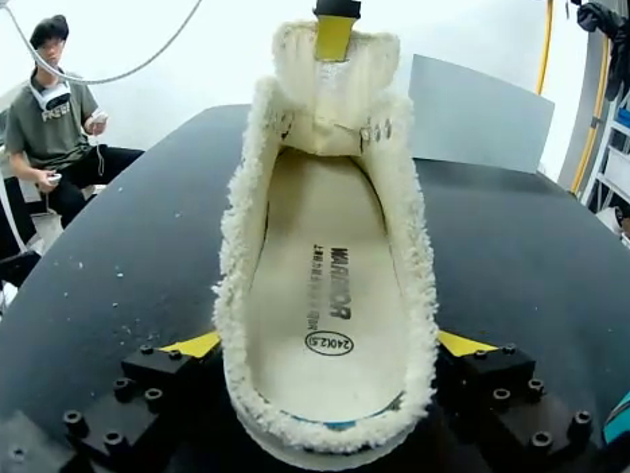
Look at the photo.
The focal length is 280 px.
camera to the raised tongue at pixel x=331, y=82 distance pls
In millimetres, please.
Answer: 144 millimetres
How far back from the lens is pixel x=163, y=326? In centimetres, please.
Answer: 12.4 centimetres
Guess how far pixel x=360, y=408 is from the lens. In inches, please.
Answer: 2.7 inches
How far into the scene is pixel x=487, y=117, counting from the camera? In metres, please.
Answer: 0.327 metres
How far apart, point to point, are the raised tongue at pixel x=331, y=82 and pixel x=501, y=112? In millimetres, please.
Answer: 331 millimetres
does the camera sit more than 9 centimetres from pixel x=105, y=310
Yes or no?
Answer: Yes
